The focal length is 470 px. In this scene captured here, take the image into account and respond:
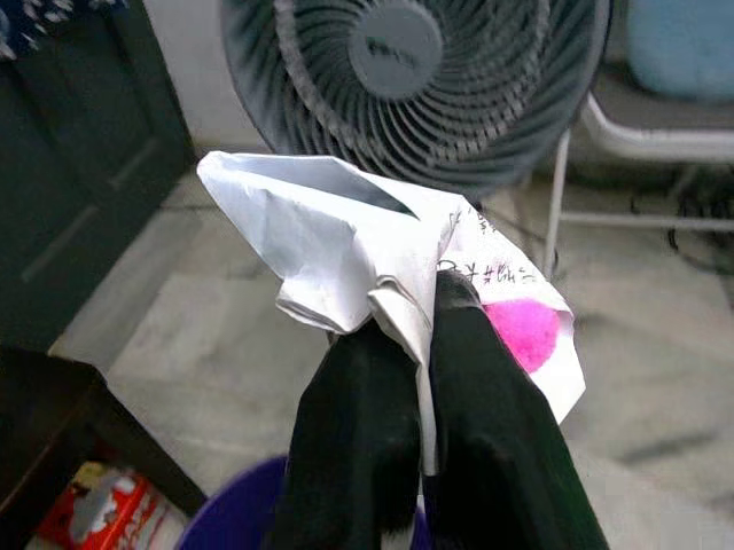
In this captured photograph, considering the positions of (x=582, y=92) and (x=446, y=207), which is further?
(x=582, y=92)

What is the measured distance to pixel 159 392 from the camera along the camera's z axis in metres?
0.90

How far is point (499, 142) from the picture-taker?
1.072ft

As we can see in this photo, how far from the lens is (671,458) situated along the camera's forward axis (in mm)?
782

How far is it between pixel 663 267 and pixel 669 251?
0.06 m

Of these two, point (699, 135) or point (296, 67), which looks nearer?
point (296, 67)

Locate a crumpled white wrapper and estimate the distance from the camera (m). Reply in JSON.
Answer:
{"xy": [367, 248], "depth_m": 0.069}

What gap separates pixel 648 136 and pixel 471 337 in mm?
836

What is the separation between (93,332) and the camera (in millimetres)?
1010

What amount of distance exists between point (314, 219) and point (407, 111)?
274 millimetres

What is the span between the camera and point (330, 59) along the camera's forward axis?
319 millimetres

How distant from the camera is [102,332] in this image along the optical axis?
1.01 metres

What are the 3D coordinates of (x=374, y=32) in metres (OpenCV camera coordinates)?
(0.005, -0.152, 0.296)

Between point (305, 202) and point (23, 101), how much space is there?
1.06 meters

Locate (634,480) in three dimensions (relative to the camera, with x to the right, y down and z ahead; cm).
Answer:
(43.6, 34.0, 75.9)

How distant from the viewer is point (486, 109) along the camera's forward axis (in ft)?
1.04

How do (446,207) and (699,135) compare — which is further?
(699,135)

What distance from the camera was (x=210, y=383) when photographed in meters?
0.91
